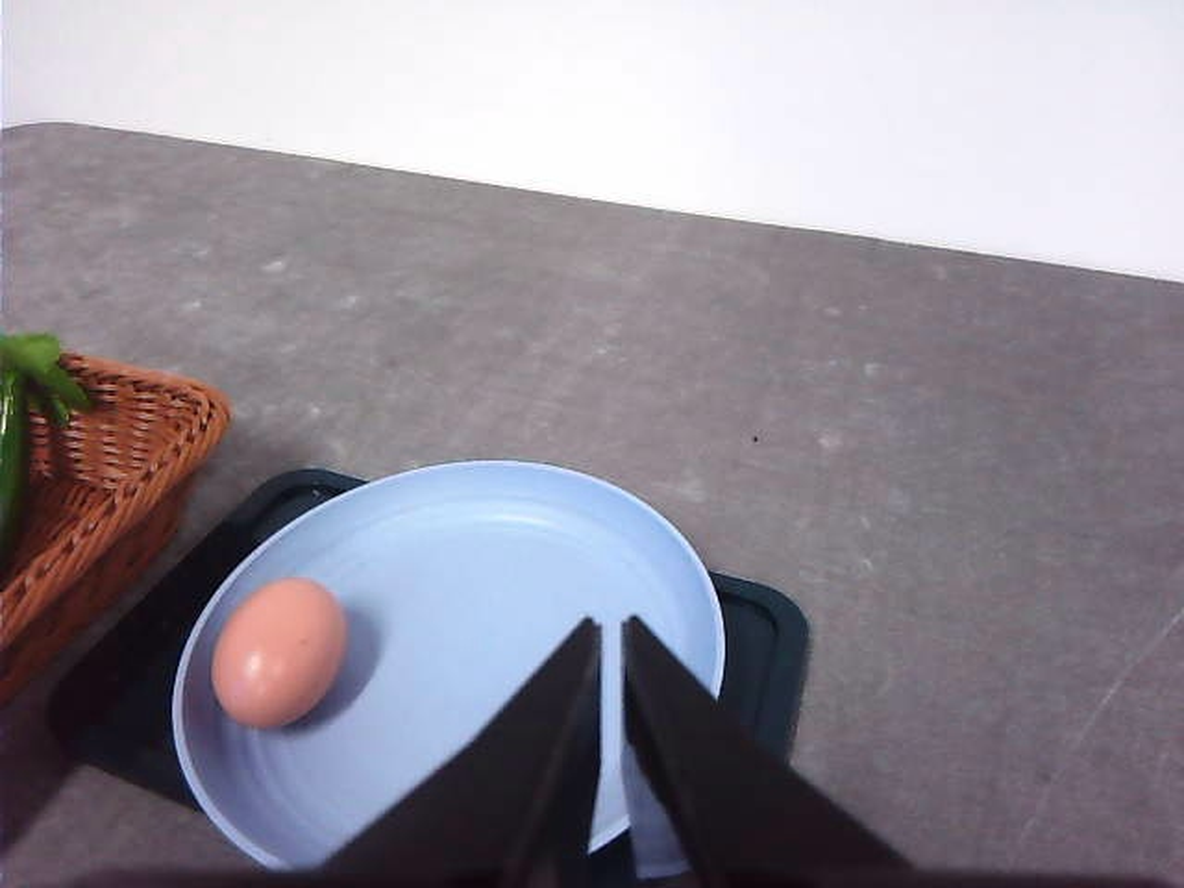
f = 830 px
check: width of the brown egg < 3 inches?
yes
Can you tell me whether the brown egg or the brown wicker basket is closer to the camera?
the brown egg
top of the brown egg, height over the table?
1.9 inches
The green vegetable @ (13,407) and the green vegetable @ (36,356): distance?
1.0 inches
